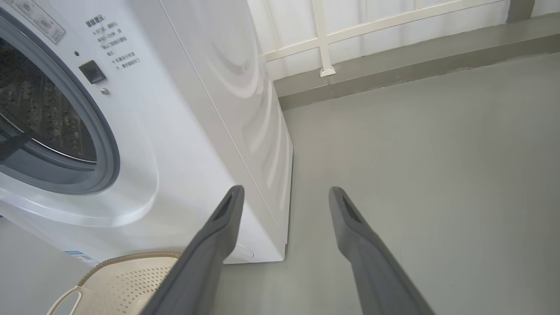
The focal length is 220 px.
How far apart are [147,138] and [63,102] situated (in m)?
0.391

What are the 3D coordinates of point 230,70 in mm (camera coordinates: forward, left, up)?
(344, 77, 139)

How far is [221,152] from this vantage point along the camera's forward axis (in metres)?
0.283

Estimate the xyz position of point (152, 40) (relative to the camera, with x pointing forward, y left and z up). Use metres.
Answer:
(0.198, 0.118, 0.110)

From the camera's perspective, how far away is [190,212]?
36.1 centimetres

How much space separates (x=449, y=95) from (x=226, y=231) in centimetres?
93.1

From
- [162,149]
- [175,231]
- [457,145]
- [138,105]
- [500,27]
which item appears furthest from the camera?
[500,27]

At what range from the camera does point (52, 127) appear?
0.437m

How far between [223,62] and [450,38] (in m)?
1.095

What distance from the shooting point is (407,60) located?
2.859 ft

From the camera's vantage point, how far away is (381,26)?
875 mm

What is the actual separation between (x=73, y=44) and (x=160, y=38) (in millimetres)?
97

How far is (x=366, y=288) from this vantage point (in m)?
0.065

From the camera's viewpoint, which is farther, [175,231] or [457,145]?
[457,145]

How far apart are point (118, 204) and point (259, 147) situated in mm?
281

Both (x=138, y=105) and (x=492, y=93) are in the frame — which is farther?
(x=492, y=93)

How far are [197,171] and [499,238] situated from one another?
0.539m

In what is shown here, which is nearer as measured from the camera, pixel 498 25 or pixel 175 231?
pixel 175 231

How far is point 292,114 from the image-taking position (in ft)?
3.174

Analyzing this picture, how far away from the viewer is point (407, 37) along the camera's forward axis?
0.970 meters

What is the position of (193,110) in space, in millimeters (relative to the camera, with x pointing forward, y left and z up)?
(242, 95, 53)

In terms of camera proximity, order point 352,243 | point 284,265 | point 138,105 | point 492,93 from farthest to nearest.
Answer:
1. point 492,93
2. point 284,265
3. point 138,105
4. point 352,243

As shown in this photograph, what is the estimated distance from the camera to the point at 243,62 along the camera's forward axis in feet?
1.350
